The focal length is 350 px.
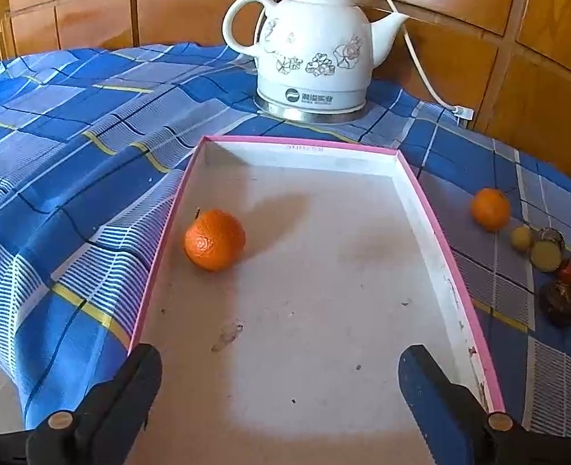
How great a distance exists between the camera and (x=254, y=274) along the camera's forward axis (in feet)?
0.759

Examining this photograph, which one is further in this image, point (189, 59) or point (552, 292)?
point (189, 59)

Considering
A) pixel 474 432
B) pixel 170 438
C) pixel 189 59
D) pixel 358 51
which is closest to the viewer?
pixel 474 432

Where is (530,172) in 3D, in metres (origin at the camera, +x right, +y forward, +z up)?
(0.355, 0.416, 0.091)

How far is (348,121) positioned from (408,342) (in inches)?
12.39

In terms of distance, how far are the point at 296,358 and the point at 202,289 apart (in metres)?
0.075

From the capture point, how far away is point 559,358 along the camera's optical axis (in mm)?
199

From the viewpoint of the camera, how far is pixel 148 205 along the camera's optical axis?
0.265m

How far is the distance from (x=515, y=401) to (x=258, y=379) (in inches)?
6.57

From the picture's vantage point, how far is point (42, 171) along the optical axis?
291 mm

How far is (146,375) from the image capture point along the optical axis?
0.303 ft

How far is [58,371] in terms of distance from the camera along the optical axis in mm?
174

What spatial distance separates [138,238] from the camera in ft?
0.743

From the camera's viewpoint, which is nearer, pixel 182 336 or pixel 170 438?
pixel 170 438

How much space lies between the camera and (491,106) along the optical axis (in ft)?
1.570

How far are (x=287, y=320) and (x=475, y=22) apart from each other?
52.0 cm

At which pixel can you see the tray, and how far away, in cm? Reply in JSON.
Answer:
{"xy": [424, 207], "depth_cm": 26.1}

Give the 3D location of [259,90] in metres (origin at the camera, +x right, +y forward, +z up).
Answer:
(-0.033, 0.439, 0.188)
